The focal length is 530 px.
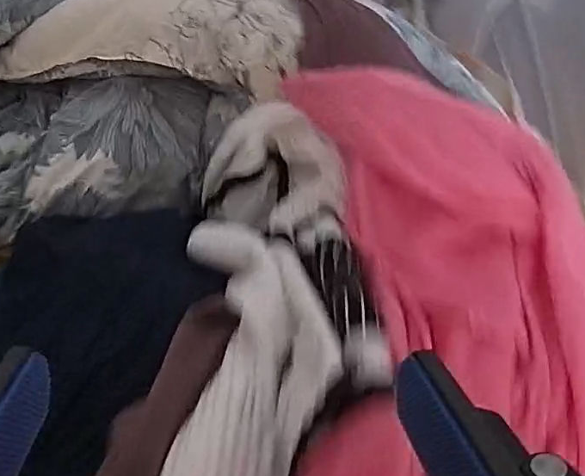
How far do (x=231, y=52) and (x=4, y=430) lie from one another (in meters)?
0.39

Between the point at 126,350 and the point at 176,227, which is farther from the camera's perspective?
the point at 176,227

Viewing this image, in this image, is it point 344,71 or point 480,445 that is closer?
point 480,445

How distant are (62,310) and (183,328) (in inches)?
3.19

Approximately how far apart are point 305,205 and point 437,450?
27.0 cm

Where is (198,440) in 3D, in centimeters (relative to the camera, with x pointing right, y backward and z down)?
(-4.2, -23.4, 9.6)

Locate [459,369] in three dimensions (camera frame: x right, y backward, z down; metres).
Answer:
(0.093, -0.275, 0.072)

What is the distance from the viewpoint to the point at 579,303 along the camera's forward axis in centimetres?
29.6

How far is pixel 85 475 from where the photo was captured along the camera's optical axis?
22.9 centimetres

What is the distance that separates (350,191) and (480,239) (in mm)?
94

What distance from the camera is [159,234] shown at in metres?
0.36

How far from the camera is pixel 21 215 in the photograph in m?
0.39

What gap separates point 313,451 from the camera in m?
0.23

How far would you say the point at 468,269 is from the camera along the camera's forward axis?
0.32m

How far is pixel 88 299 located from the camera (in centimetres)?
30.6

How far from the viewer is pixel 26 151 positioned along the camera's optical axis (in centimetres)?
42.2

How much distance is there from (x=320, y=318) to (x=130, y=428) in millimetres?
111

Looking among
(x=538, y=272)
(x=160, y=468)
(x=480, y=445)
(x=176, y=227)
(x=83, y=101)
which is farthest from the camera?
(x=83, y=101)

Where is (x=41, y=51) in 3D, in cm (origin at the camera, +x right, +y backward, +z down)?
(-23.0, -43.0, -17.4)

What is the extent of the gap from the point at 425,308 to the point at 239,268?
115 mm

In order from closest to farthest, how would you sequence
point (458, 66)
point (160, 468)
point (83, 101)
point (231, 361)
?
point (160, 468) → point (231, 361) → point (83, 101) → point (458, 66)

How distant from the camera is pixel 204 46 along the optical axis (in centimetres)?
41.6

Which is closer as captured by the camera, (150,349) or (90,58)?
(150,349)
